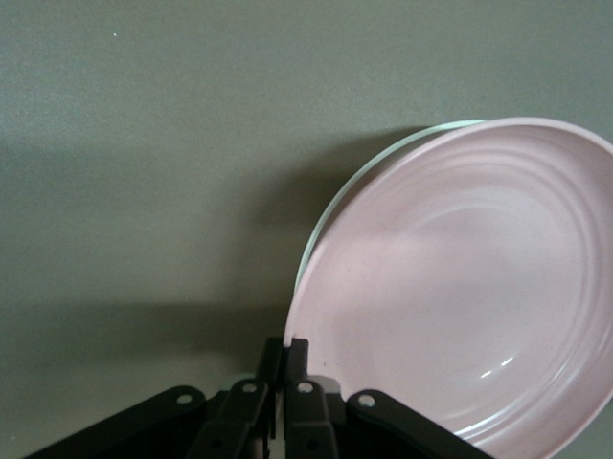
Input: What distance is there between the pink plate at x=460, y=286 and point x=390, y=69 in m? No need to be exact. Tell me briefly.
Output: Between the pink plate at x=460, y=286 and point x=390, y=69, the distance is 0.12 meters.
Input: I'd like the distance from the camera to the pink plate at x=460, y=286. (Unit: m) No need to be exact. Tell me briefly.
Output: The z-distance from the camera to the pink plate at x=460, y=286 is 0.20 meters.
Input: What is the distance between the camera and point x=44, y=202 in m? No need to be exact. Tell me briefly.
Output: The distance from the camera to point x=44, y=202 is 0.17 meters.
Input: What's the distance to point x=89, y=86 from the camera position in m? No need to be exact. Tell me briefly.
Output: The camera is separated from point x=89, y=86 by 0.16 meters.
